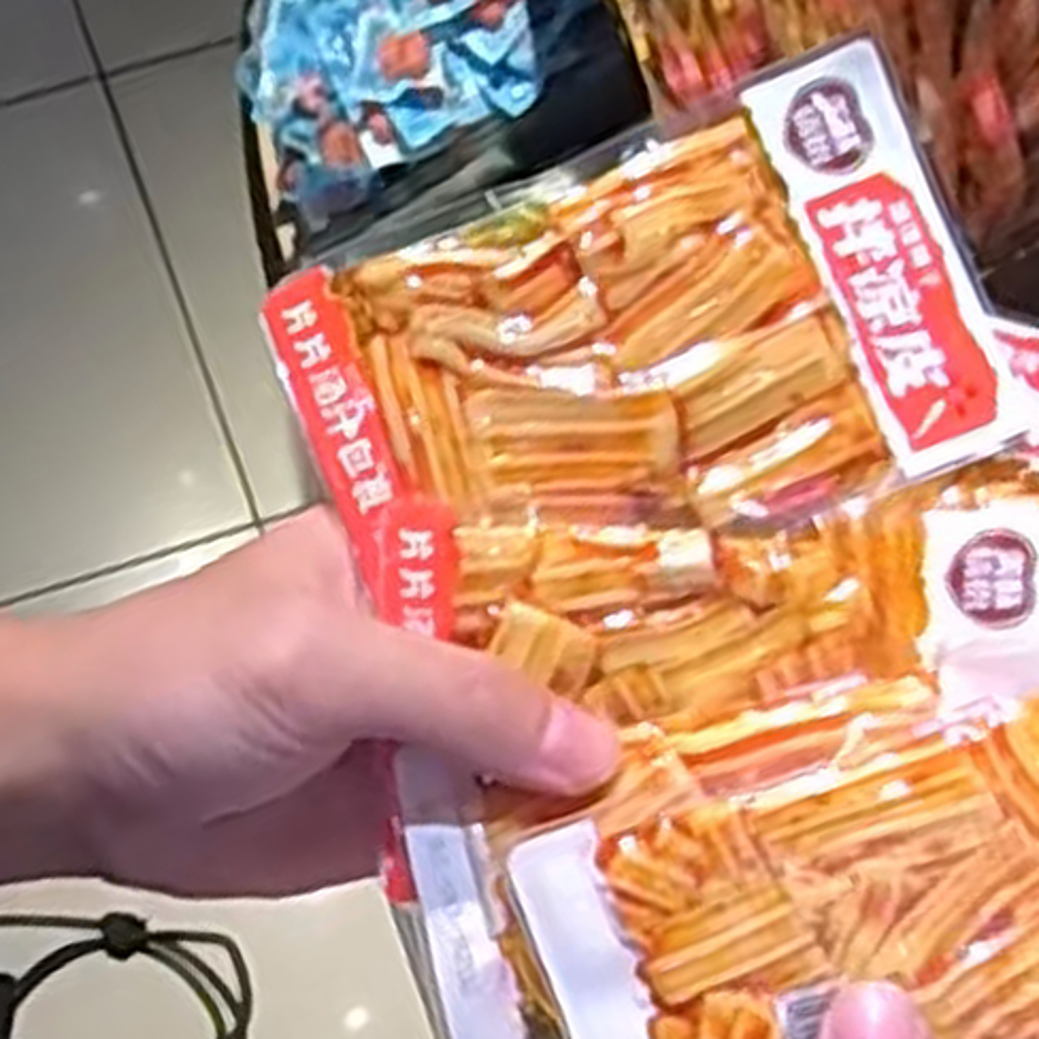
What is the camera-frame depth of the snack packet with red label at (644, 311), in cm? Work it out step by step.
Opposite edges: (329, 499), (959, 233)
Real size across the line of sight ≈ 12.7 cm
Apparent size = √((959 − 329)² + (499 − 233)²) = 684 px
Focal length ≈ 1580 px
Depth = focal length × real size ÷ apparent size = 1580 × 12.7 ÷ 684 = 29.3 cm
